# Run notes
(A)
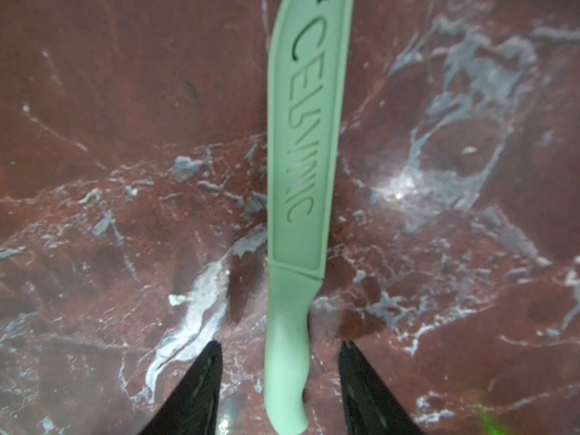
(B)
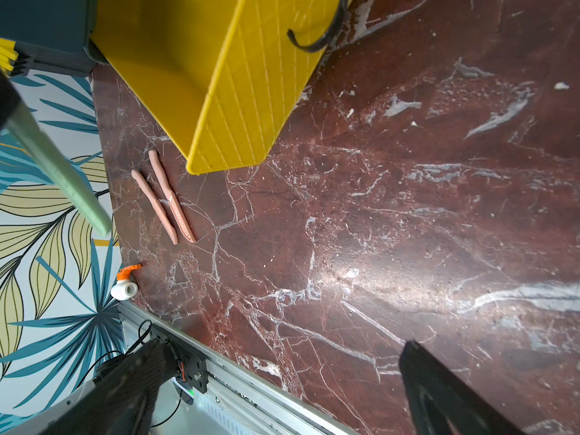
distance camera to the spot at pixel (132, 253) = 55 cm
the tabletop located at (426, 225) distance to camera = 20 cm
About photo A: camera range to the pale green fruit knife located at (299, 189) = 7 cm
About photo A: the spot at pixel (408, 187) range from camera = 8 cm
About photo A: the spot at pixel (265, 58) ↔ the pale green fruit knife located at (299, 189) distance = 3 cm
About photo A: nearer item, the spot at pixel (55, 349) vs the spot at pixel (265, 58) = the spot at pixel (265, 58)
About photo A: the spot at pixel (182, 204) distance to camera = 8 cm
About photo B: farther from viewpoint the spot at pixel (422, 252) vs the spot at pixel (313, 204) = the spot at pixel (313, 204)
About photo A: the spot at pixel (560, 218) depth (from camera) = 8 cm
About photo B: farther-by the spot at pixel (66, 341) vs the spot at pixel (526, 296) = 41 cm
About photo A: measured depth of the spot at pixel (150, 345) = 11 cm
